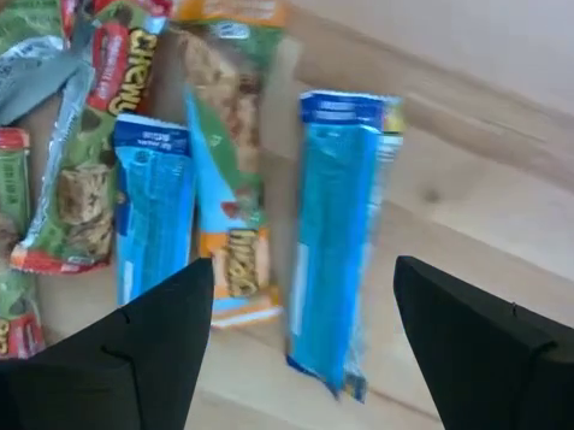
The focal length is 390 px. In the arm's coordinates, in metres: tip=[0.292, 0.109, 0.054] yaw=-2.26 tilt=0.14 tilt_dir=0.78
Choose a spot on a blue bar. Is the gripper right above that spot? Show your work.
Blue bar: at (335, 237)
Going straight down, the gripper lands at: (319, 218)
Error right in the image ~ 0.006 m
Error up in the image ~ -0.008 m
Image right, in the arm's axes = (cos(yaw), sin(yaw)) = (cos(-2.26), sin(-2.26)) = (-0.636, -0.772)
Image up, in the arm's axes = (-sin(yaw), cos(yaw)) = (0.772, -0.636)
Move = error right * image right + error up * image up = 0.006 * (-0.636, -0.772) + (-0.008) * (0.772, -0.636) = (-0.010, 0.000) m
Target = tip + move = (0.292, 0.109) + (-0.010, 0.000) = (0.282, 0.109) m
Distance to move = sqrt((-0.010)**2 + 0.000**2) = 0.010 m
Lined up (within 0.02 m)? 0.010 < 0.02, so yes
